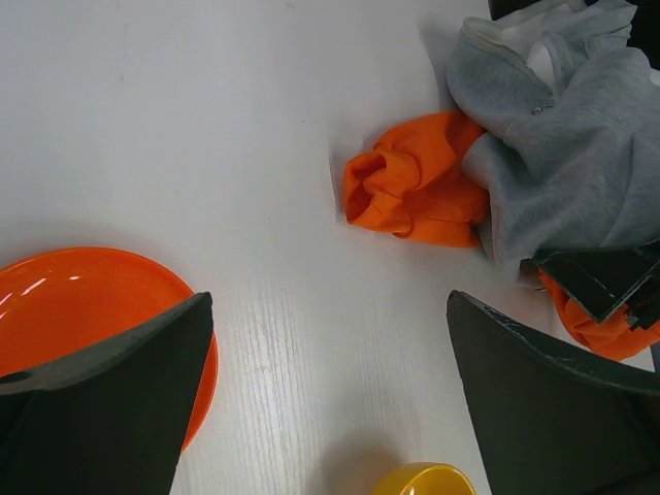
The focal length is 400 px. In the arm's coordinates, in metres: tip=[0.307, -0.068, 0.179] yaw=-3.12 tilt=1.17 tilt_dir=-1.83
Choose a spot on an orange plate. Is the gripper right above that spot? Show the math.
Orange plate: at (72, 309)
Where the gripper would land: (206, 316)
Error right in the picture ≈ -0.082 m
Error up in the picture ≈ 0.002 m
Picture right, in the arm's axes = (cos(yaw), sin(yaw)) = (cos(-3.12), sin(-3.12)) = (-1.000, -0.022)
Picture up, in the arm's axes = (-sin(yaw), cos(yaw)) = (0.022, -1.000)
Move = error right × picture right + error up × picture up = -0.082 × (-1.000, -0.022) + 0.002 × (0.022, -1.000) = (0.082, 0.000) m
Goal = tip + move = (0.307, -0.068) + (0.082, 0.000) = (0.389, -0.068) m
Length of the move = √(0.082² + 0.000²) = 0.082 m
Lined up (within 0.02 m)? 0.082 ≥ 0.02, so no
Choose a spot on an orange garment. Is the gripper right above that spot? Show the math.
Orange garment: at (413, 191)
Where the gripper would land: (206, 316)
Error right in the picture ≈ 0.183 m
Error up in the picture ≈ 0.120 m
Picture right, in the arm's axes = (cos(yaw), sin(yaw)) = (cos(-3.12), sin(-3.12)) = (-1.000, -0.022)
Picture up, in the arm's axes = (-sin(yaw), cos(yaw)) = (0.022, -1.000)
Move = error right × picture right + error up × picture up = 0.183 × (-1.000, -0.022) + 0.120 × (0.022, -1.000) = (-0.180, -0.124) m
Goal = tip + move = (0.307, -0.068) + (-0.180, -0.124) = (0.127, -0.192) m
Length of the move = √((-0.180)² + (-0.124)²) = 0.219 m
Lined up (within 0.02 m)? 0.219 ≥ 0.02, so no
